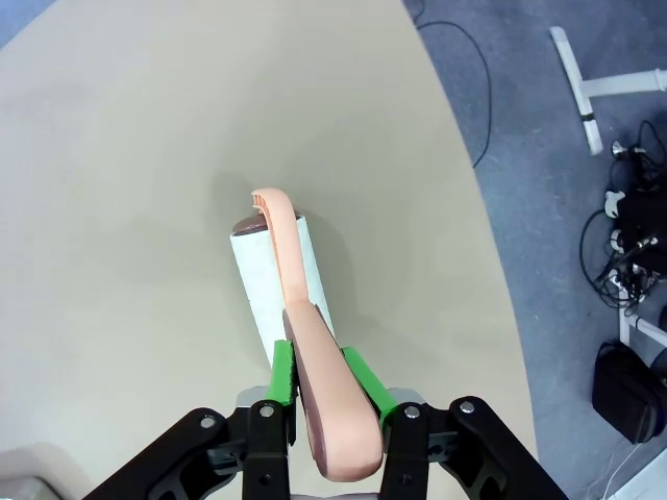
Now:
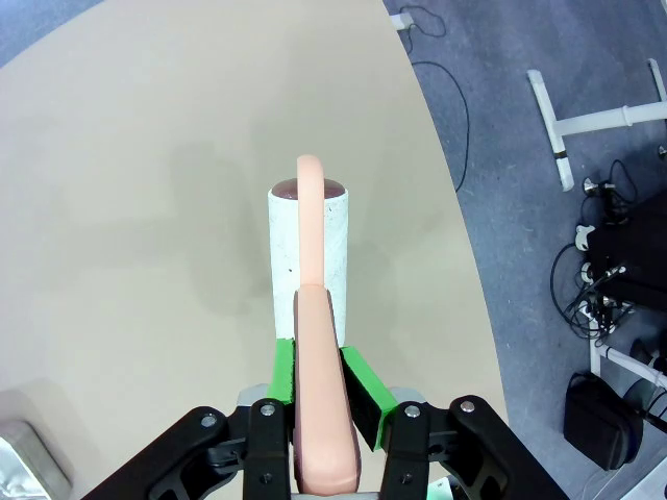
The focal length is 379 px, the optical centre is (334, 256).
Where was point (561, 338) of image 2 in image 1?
[590, 307]
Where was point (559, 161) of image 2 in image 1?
[586, 124]
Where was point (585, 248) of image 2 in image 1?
[614, 215]
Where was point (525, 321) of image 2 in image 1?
[554, 292]
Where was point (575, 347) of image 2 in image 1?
[605, 316]
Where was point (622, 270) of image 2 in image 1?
[654, 241]
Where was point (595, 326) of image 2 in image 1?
[625, 296]
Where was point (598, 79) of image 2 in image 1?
[623, 35]
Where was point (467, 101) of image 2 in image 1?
[487, 61]
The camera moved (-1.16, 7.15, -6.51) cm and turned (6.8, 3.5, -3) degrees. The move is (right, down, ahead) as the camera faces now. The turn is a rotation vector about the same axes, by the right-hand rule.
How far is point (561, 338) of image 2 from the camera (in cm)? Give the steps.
Match in image 1: (590, 307)
Lens distortion: too large to triangulate
Depth ≈ 135.8 cm
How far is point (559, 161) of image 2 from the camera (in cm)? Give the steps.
Match in image 1: (586, 124)
Lens distortion: too large to triangulate
Depth ≈ 122.5 cm
